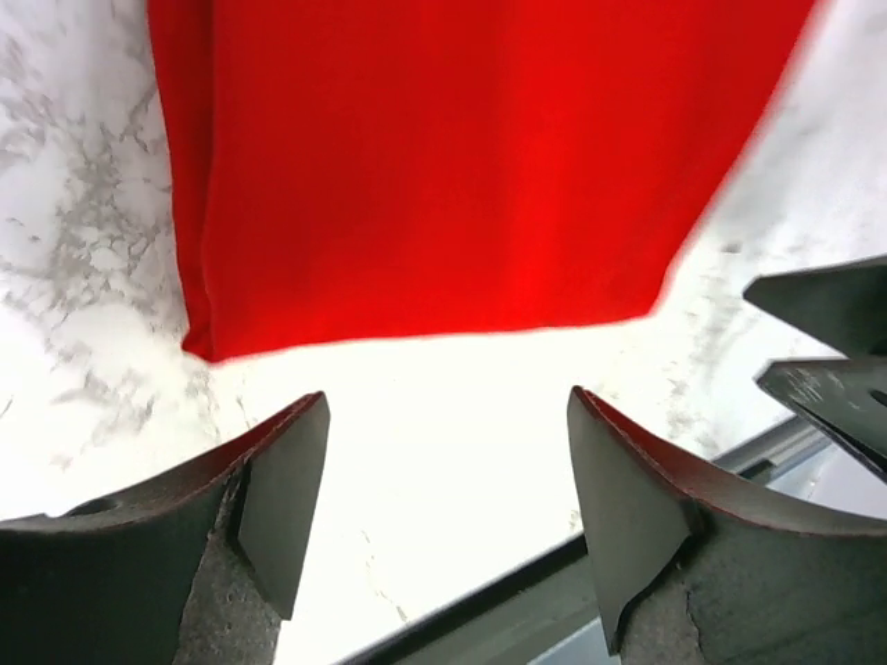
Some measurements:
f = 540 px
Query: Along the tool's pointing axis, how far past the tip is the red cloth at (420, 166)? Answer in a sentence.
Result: To be level with the red cloth at (420, 166), the gripper must still advance 8.2 cm.
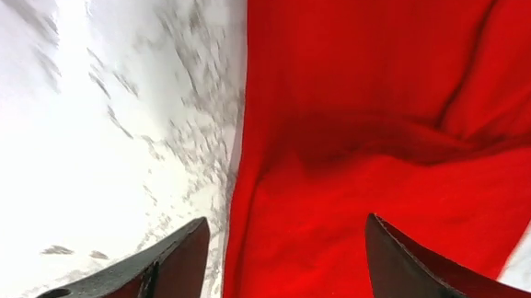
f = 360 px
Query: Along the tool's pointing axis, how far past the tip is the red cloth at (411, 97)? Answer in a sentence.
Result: To be level with the red cloth at (411, 97), the gripper must still advance 7.3 cm.
